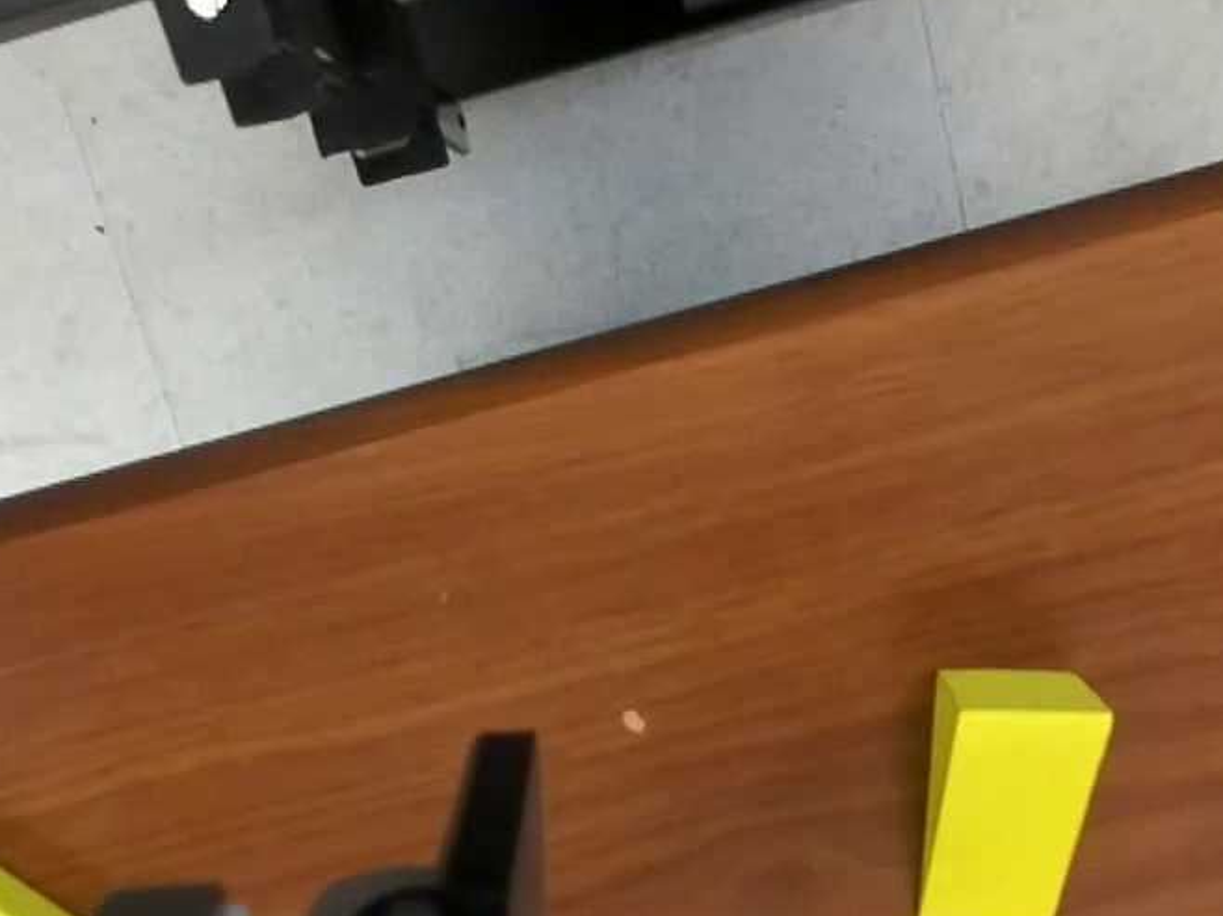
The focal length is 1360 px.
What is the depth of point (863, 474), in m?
0.28
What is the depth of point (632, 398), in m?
0.28
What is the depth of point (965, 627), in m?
0.29
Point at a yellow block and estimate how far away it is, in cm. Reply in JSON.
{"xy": [1019, 718], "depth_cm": 26.3}
